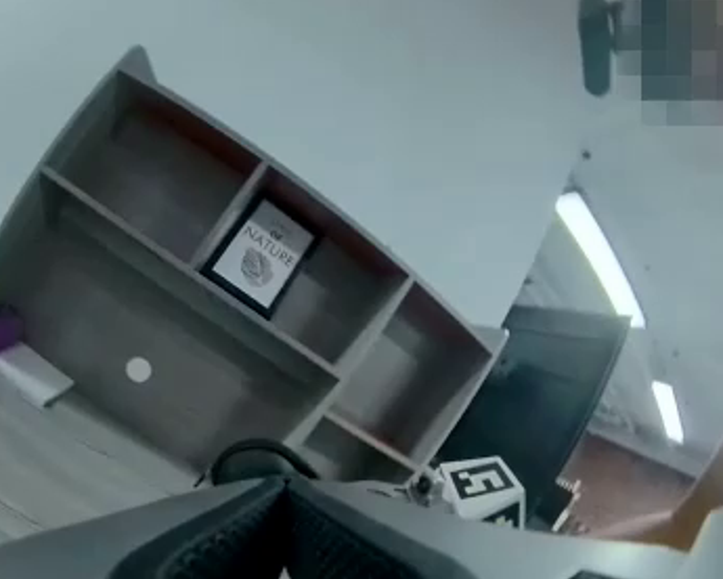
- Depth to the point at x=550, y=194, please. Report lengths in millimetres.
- 900 millimetres
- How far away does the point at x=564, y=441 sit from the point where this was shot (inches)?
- 32 inches
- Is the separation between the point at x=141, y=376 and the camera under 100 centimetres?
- yep
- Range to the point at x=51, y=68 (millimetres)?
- 411 millimetres
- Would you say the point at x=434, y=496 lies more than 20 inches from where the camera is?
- nope
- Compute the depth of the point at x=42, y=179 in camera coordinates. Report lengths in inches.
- 13 inches
